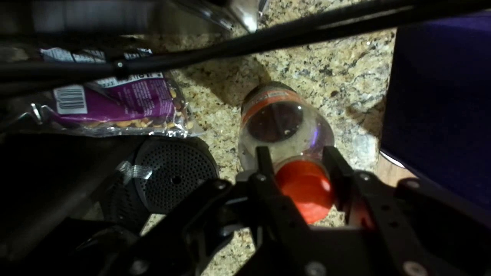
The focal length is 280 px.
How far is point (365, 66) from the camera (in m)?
0.37
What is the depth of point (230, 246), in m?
0.47
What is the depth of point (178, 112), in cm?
35.1
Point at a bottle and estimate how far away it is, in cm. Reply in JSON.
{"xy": [284, 125], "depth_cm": 19.1}
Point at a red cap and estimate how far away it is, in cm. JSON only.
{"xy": [302, 180], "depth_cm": 13.7}
